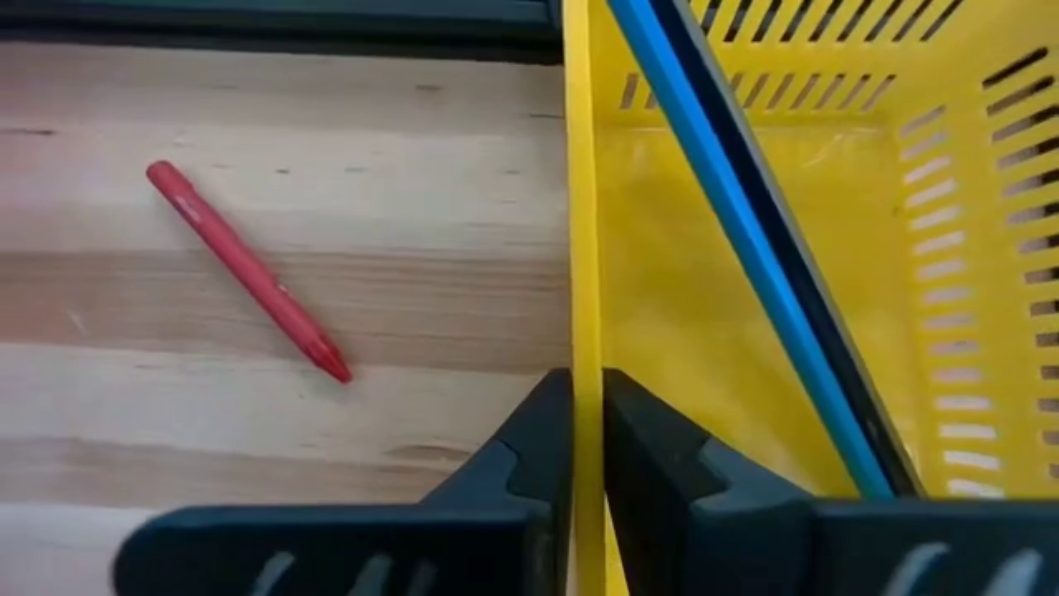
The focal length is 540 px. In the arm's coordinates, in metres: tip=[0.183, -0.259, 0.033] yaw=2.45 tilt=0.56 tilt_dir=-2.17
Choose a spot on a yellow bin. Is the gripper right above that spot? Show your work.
Yellow bin: pixel (899, 96)
Spot straight below the gripper: (585, 395)
Error right in the picture ≈ 0.088 m
Error up in the picture ≈ 0.082 m
Picture right, in the arm's axes = (cos(yaw), sin(yaw)) = (cos(2.45), sin(2.45)) = (-0.770, 0.638)
Picture up, in the arm's axes = (-sin(yaw), cos(yaw)) = (-0.638, -0.770)
Move = error right × picture right + error up × picture up = 0.088 × (-0.770, 0.638) + 0.082 × (-0.638, -0.770) = (-0.120, -0.007) m
New position = tip + move = (0.183, -0.259) + (-0.120, -0.007) = (0.063, -0.266) m
Length of the move = √((-0.120)² + (-0.007)²) = 0.120 m
Lined up (within 0.02 m)? 0.120 ≥ 0.02, so no
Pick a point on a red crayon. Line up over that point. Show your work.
Red crayon: pixel (167, 179)
Spot straight below the gripper: (585, 395)
Error right in the picture ≈ -0.121 m
Error up in the picture ≈ 0.060 m
Picture right, in the arm's axes = (cos(yaw), sin(yaw)) = (cos(2.45), sin(2.45)) = (-0.770, 0.638)
Picture up, in the arm's axes = (-sin(yaw), cos(yaw)) = (-0.638, -0.770)
Move = error right × picture right + error up × picture up = -0.121 × (-0.770, 0.638) + 0.060 × (-0.638, -0.770) = (0.055, -0.123) m
New position = tip + move = (0.183, -0.259) + (0.055, -0.123) = (0.238, -0.382) m
Length of the move = √(0.055² + (-0.123)²) = 0.135 m
Lined up already (within 0.02 m)? 0.135 ≥ 0.02, so no
